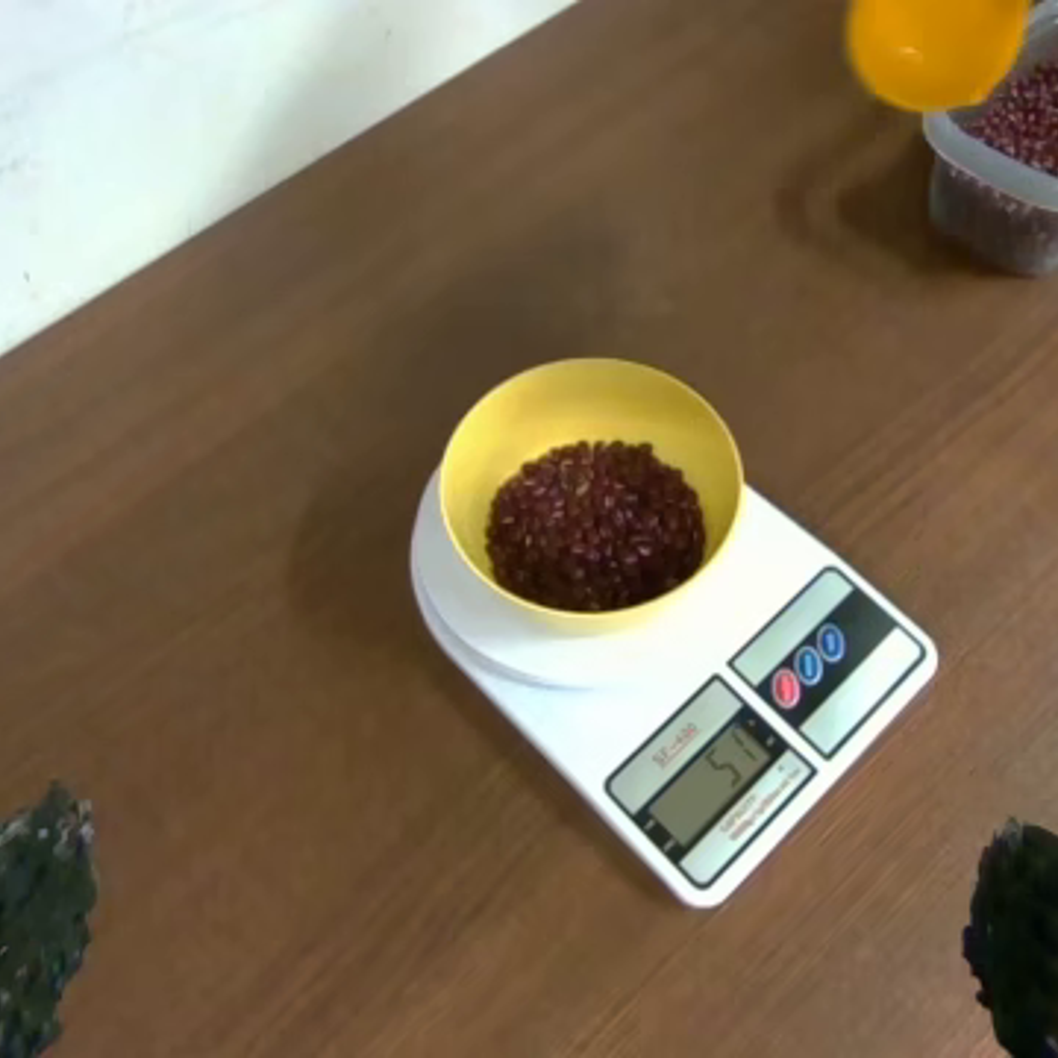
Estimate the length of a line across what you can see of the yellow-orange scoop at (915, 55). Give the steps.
Real size ≈ 6.1 cm
Opposite edges: (850, 55), (1015, 55)
Apparent size = 1015 - 850 = 165 px
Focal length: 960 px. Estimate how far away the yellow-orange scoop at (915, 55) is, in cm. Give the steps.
Depth = focal length × real size / apparent size = 960 × 6.1 / 165 = 35.5 cm
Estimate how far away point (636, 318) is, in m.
0.531
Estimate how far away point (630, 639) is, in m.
0.386
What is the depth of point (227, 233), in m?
0.587
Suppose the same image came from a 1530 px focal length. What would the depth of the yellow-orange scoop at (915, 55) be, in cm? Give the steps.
Depth = focal length × real size / apparent size = 1530 × 6.1 / 165 = 56.6 cm
